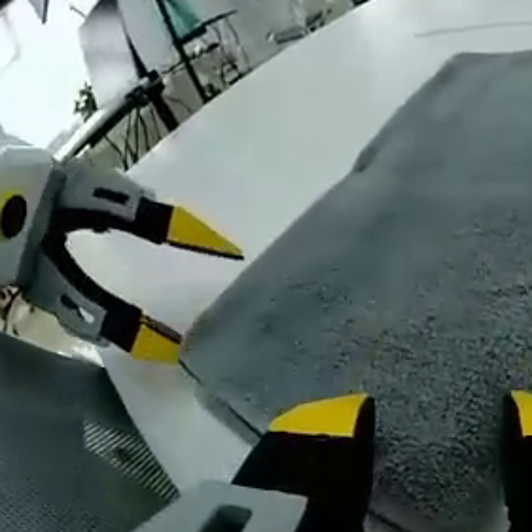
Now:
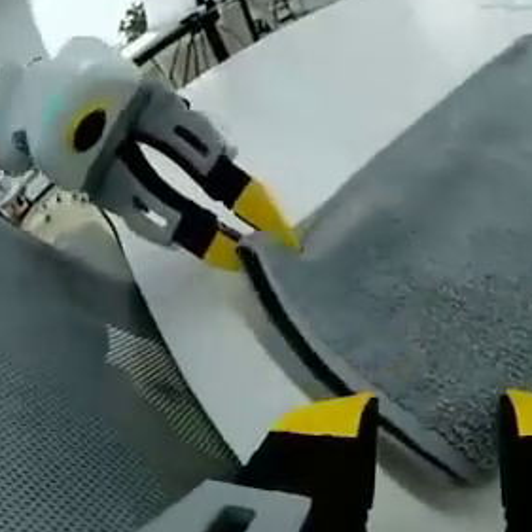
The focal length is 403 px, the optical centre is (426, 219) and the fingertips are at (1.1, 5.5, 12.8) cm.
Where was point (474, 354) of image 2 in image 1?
[422, 406]
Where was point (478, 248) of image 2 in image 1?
[418, 288]
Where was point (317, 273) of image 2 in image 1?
[257, 341]
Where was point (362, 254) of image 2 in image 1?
[301, 313]
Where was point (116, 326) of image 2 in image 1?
[88, 415]
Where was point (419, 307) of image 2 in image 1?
[362, 361]
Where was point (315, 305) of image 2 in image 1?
[260, 376]
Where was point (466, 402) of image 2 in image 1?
[416, 459]
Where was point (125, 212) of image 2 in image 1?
[57, 310]
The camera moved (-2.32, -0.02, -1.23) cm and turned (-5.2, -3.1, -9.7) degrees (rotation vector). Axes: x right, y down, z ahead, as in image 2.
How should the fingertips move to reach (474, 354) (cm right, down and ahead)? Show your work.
Match in image 1: (422, 406)
Lens distortion: too large to triangulate
Depth by eye ≈ 15.2 cm
Right of the camera ≈ 1.9 cm
Down from the camera ≈ 5.4 cm
Offset = (right, down, depth) - fingertips = (1.9, 5.4, 15.2) - (1.1, 5.5, 12.8) = (0.8, -0.1, 2.4) cm
If I closed now, would that point be between the fingertips? no
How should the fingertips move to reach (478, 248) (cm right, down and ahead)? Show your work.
Match in image 1: (418, 288)
Lens distortion: small
With the camera's turn undone = (418, 288) rotated by (5.2, 3.1, 9.7) degrees = (431, 251)
Shift in x = 431 - 478 = -47 px
Pixels from centre = 431 - 426 = 5 px
Depth = (focal length × move right - pixels from centre × move ahead) / shift = (403 × (-2.32) - 5 × (-1.23)) / (-47) = (-934.96 - (-6.15)) / (-47) = -928.81 / (-47) = 19.8 cm
Right of the camera = (x - centre x) × depth / focal length = (478 - 426) × 19.8 / 403 = 2.6 cm
Down from the camera = (y - centre y) × depth / focal length = (248 - 219) × 19.8 / 403 = 1.4 cm
Offset = (right, down, depth) - fingertips = (2.6, 1.4, 19.8) - (1.1, 5.5, 12.8) = (1.5, -4.1, 7.0) cm
If I closed now, would that point be between the fingertips? no
